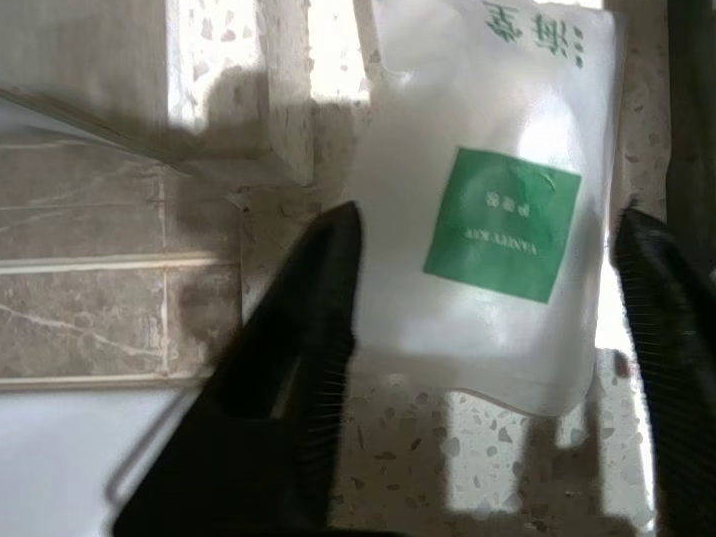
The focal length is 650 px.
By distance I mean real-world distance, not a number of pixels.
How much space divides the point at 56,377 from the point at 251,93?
1.254ft

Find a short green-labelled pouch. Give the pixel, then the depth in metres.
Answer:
[486,91], 0.140 metres

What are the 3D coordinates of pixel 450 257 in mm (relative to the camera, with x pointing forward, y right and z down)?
(144, 21, -2)

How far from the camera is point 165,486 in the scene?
0.245 feet

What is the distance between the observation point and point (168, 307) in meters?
0.442

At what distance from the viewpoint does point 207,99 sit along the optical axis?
119 mm

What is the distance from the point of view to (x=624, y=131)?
15.0 centimetres

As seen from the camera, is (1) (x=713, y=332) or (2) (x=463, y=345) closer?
(1) (x=713, y=332)

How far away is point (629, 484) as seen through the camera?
14.4 centimetres

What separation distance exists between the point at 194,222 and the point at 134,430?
0.137 meters

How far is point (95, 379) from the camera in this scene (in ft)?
1.439

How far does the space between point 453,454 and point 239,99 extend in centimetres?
9.1

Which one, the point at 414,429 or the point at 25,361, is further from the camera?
the point at 25,361

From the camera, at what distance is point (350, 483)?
0.155 m

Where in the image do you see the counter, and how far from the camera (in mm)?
(417, 462), 152 mm

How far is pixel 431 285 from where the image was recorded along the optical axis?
0.477 ft

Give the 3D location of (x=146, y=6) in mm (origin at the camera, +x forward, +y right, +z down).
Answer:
(115, -36, -45)

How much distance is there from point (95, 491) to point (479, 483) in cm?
32.8

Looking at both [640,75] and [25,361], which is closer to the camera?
[640,75]
